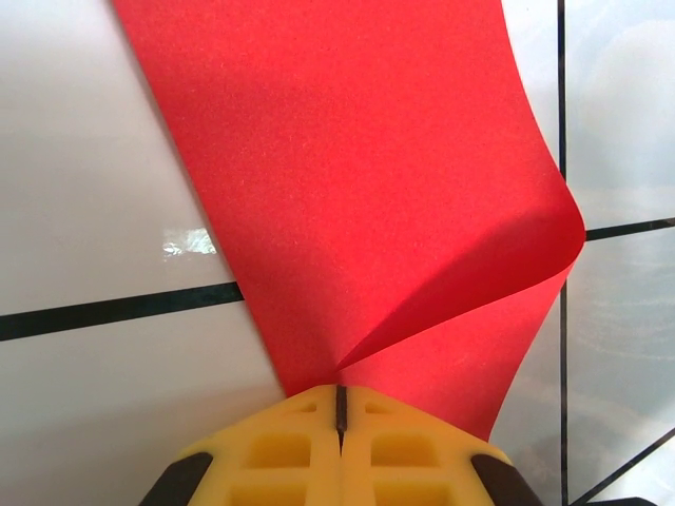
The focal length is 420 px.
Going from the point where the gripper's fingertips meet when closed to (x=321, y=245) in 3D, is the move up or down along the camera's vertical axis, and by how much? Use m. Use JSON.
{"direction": "up", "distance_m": 0.036}

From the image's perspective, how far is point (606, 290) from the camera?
0.157m

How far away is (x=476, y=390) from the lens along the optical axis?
0.392ft

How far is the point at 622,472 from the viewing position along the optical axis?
0.567 feet

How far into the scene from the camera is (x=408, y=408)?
78 mm

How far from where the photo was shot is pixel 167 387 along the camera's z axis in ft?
0.254

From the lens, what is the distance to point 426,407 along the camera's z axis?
0.110 meters

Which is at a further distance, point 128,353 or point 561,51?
point 561,51

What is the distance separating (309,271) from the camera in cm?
9.0

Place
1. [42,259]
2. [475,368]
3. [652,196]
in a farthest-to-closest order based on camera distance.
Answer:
1. [652,196]
2. [475,368]
3. [42,259]

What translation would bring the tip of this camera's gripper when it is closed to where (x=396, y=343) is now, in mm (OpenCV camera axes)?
(14, -12, 10)

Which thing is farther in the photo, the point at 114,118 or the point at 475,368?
the point at 475,368

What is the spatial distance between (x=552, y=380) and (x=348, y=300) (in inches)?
3.57

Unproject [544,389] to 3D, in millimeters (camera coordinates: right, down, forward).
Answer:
(71, 45, 140)

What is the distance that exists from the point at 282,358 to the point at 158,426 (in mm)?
26

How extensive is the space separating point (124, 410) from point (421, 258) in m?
0.073

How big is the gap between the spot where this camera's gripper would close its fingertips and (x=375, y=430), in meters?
0.024

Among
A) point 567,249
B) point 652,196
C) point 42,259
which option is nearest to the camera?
point 42,259

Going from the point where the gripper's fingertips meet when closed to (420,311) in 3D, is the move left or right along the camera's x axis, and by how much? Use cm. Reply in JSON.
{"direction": "right", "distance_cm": 2.0}

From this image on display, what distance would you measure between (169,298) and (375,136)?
58 millimetres

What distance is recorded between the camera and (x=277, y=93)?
0.084 m

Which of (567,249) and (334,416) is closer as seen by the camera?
(334,416)

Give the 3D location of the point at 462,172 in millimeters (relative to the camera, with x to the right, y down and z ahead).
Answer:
(34, -22, 113)

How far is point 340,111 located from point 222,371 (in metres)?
0.060

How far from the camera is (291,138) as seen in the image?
87 millimetres

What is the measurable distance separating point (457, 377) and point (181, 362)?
0.242 ft

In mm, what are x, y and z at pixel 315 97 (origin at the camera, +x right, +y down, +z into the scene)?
(-4, -34, 88)
